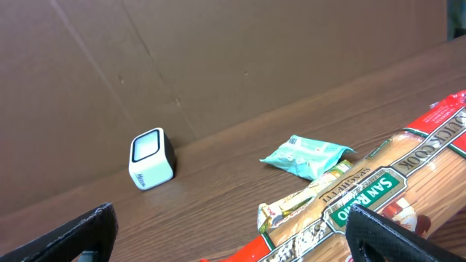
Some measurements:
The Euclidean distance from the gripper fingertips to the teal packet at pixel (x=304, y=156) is 300 mm.
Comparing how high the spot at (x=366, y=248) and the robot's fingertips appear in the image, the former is lower.
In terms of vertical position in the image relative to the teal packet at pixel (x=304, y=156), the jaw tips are further down.
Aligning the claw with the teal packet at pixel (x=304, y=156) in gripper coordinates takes 114 mm to the right and 122 mm down.
